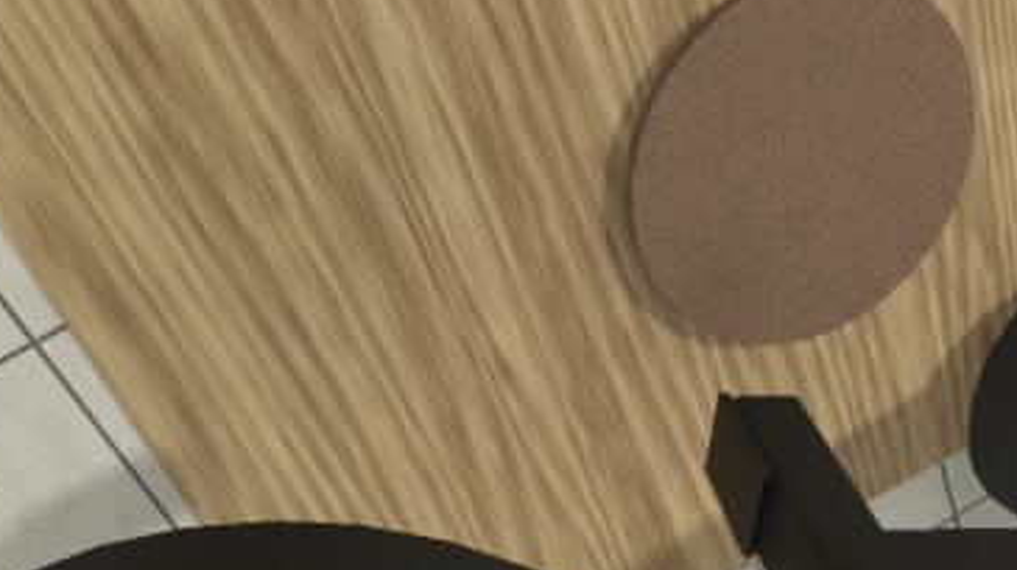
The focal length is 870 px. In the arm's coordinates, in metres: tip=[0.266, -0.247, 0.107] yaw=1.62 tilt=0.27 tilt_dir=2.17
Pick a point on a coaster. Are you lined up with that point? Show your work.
Coaster: at (800, 155)
Going straight down, the gripper lands at: (297, 295)
Error right in the image ≈ 0.111 m
Error up in the image ≈ 0.024 m
Image right, in the arm's axes = (cos(yaw), sin(yaw)) = (cos(1.62), sin(1.62)) = (-0.049, 0.999)
Image up, in the arm's axes = (-sin(yaw), cos(yaw)) = (-0.999, -0.049)
Move = error right × image right + error up × image up = 0.111 × (-0.049, 0.999) + 0.024 × (-0.999, -0.049) = (-0.029, 0.110) m
Goal = tip + move = (0.266, -0.247) + (-0.029, 0.110) = (0.237, -0.137) m
Distance to move = √((-0.029)² + 0.110²) = 0.114 m
Lined up (within 0.02 m)? 0.114 ≥ 0.02, so no
